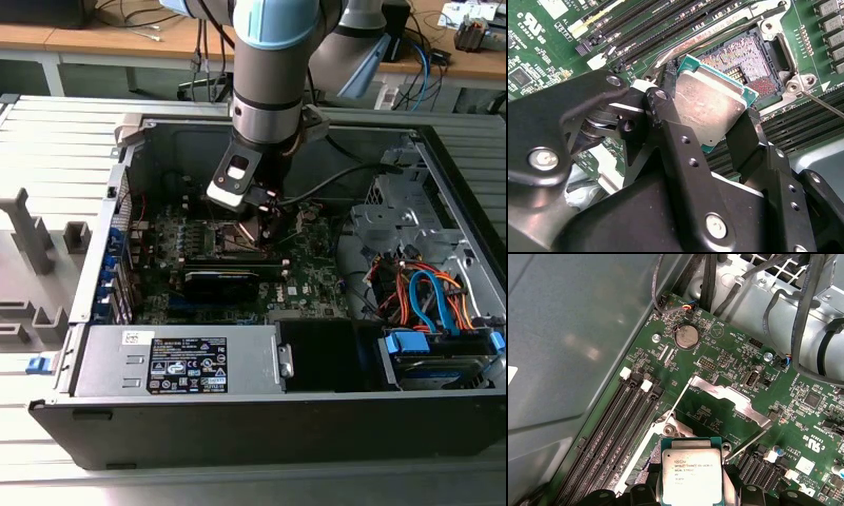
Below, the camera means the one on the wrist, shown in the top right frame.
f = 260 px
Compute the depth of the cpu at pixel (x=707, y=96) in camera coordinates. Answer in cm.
It's 13.9 cm away.
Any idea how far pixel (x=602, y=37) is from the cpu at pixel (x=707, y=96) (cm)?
Approximately 7.3 cm.
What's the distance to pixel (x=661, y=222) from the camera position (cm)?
Approximately 6.7 cm.
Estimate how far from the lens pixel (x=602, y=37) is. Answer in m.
0.155 m from the camera.
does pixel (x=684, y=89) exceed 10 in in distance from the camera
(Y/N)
N.
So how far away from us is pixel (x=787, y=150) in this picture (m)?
0.205 m.
